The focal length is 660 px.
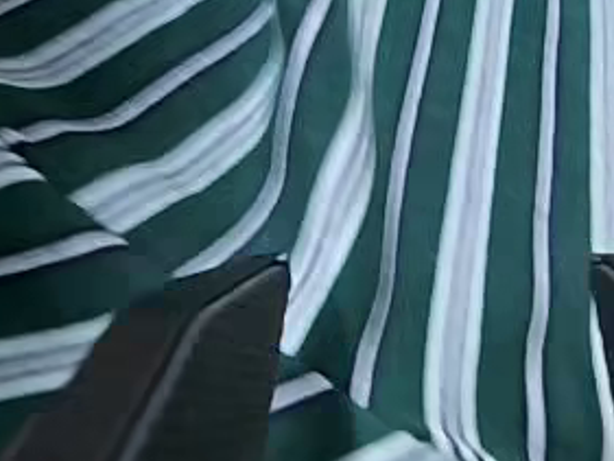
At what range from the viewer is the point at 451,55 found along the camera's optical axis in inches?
7.22

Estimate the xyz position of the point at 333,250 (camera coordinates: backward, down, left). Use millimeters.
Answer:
(-148, 4, -6)

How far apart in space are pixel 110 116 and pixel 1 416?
0.064m

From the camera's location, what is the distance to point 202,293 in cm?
8.3

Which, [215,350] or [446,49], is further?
[446,49]

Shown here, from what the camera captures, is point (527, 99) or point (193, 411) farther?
point (527, 99)

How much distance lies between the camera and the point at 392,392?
0.136 m

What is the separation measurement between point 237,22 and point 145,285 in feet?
0.234

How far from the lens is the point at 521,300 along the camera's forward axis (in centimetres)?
14.9

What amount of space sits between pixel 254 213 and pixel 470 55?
0.268ft

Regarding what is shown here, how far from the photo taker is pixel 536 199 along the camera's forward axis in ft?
0.536

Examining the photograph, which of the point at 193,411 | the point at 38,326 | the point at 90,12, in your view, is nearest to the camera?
the point at 193,411

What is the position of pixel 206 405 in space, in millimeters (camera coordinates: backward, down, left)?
(-76, 19, 10)

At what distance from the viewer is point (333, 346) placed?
13.9 cm

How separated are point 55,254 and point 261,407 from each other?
62mm

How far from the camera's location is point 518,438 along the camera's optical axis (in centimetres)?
13.3

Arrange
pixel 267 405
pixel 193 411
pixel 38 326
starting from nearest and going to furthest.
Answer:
pixel 193 411, pixel 267 405, pixel 38 326

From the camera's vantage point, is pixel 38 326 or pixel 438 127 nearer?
pixel 38 326

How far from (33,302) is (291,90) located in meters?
0.071

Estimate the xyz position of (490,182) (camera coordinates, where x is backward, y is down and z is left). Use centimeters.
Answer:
(-16.4, -1.2, -4.7)

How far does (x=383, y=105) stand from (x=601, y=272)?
92 mm

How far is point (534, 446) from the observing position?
13.2 centimetres

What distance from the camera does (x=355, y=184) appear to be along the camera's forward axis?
0.512 ft
